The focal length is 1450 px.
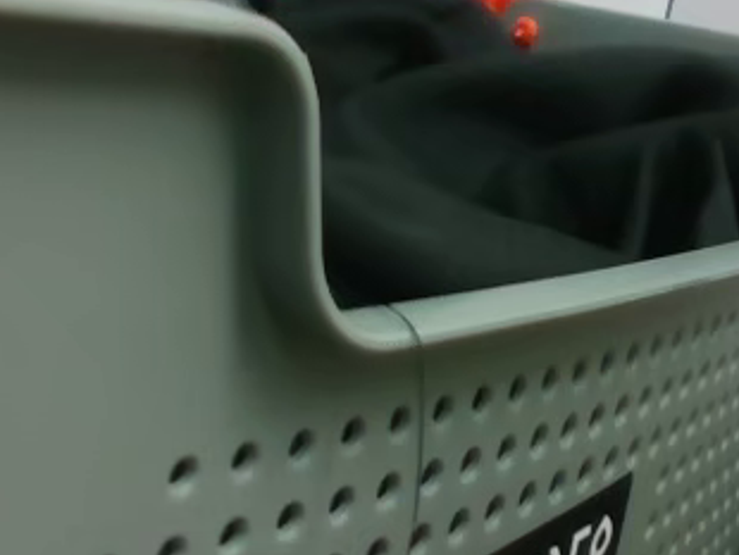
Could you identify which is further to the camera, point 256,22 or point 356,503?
point 356,503

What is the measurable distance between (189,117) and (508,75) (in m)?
0.21

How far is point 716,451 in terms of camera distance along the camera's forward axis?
0.33 m

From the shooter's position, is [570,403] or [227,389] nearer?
[227,389]

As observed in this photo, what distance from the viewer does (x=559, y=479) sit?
251mm

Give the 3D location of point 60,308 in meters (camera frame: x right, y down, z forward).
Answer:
(-0.031, 0.003, 0.147)

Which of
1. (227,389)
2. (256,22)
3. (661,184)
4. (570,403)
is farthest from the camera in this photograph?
(661,184)

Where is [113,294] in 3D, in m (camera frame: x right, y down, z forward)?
(-0.027, 0.002, 0.152)

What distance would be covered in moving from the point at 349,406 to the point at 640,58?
207mm

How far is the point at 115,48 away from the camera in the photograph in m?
0.14

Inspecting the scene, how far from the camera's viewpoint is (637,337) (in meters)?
0.26

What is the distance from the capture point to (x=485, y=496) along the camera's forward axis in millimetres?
227

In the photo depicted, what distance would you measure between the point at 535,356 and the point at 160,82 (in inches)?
3.88

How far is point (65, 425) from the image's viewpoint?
0.15 meters

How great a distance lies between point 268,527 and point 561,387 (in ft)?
0.23

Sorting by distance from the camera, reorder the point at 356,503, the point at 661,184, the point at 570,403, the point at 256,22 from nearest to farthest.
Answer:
the point at 256,22, the point at 356,503, the point at 570,403, the point at 661,184

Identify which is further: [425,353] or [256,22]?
[425,353]

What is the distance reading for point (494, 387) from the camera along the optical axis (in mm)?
220

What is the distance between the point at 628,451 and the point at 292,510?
10.8 cm

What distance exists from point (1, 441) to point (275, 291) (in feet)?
0.12

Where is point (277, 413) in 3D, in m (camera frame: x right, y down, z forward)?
(-0.011, 0.017, 0.179)

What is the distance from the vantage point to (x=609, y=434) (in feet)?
0.86

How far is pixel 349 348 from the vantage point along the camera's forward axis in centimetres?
17.5
